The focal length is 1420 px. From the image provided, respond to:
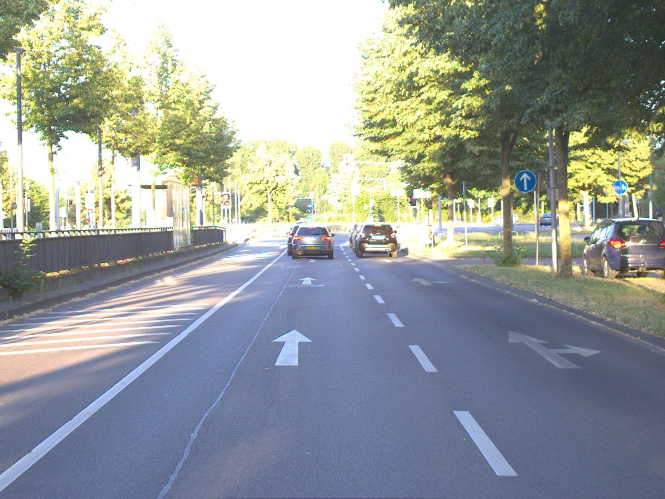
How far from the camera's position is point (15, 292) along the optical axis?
25.0 metres

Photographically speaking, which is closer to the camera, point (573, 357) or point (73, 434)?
point (73, 434)

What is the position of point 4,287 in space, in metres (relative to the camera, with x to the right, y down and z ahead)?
(-5.64, 0.64, 24.46)

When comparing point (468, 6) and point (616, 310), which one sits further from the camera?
point (616, 310)

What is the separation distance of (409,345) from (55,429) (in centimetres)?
815

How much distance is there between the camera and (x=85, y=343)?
1871 cm

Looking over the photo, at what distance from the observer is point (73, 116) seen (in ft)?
105

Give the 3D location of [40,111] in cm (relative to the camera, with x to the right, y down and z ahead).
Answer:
(-668, -315, 3256)

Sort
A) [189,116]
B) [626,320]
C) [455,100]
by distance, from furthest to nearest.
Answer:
1. [189,116]
2. [455,100]
3. [626,320]

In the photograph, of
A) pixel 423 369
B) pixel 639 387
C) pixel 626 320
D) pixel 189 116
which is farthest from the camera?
pixel 189 116

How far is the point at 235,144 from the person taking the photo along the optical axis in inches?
2458

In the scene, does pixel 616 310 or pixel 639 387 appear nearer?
pixel 639 387

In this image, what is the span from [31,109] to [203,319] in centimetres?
680

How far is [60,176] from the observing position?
32533 millimetres

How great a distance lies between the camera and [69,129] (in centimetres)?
3267

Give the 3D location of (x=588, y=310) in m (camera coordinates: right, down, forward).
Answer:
(4.29, 1.01, 23.90)

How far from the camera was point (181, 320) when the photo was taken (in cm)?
2313

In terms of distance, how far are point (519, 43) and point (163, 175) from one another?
3292 centimetres

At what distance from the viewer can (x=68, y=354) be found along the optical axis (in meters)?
17.2

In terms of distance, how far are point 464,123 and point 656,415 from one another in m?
28.5

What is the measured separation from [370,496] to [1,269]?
55.7 feet

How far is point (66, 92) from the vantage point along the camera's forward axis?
3204cm

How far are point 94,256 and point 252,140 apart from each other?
38.9 metres
